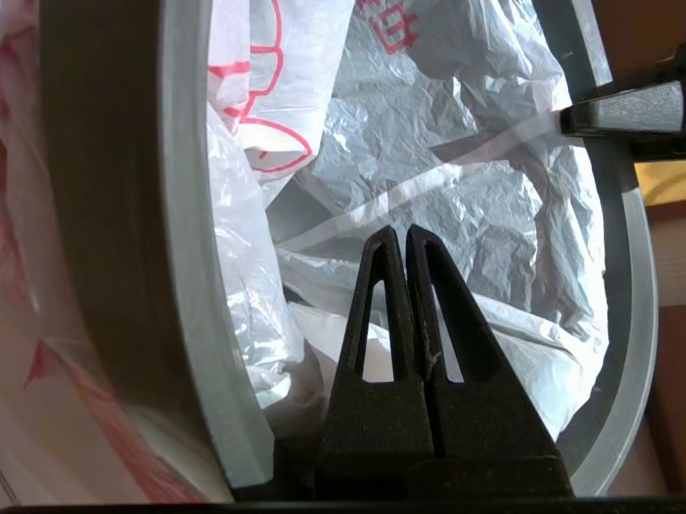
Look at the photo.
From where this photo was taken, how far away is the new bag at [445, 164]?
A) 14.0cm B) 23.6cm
B) 23.6cm
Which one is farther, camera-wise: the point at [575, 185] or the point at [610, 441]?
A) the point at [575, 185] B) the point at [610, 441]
A) the point at [575, 185]
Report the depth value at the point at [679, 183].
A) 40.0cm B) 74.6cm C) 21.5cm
B) 74.6cm
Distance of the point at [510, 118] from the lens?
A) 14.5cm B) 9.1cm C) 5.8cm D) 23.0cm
D) 23.0cm
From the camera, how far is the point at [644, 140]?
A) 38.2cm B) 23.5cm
B) 23.5cm
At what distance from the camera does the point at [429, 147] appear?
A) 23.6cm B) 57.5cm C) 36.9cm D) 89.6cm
A) 23.6cm
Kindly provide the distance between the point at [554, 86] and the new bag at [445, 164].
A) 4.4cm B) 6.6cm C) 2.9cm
B) 6.6cm
